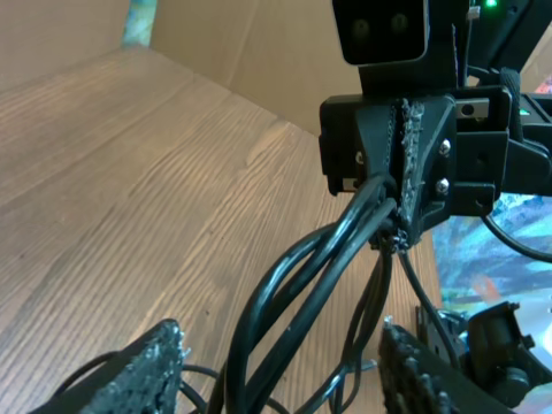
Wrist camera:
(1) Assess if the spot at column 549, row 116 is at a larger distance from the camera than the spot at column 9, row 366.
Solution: no
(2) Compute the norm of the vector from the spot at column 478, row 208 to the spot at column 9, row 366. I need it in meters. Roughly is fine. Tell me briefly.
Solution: Approximately 0.40 m.
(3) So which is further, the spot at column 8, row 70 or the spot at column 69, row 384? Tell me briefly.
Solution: The spot at column 8, row 70 sits farther back.
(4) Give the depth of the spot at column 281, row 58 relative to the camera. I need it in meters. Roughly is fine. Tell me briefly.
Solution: 0.83 m or so.
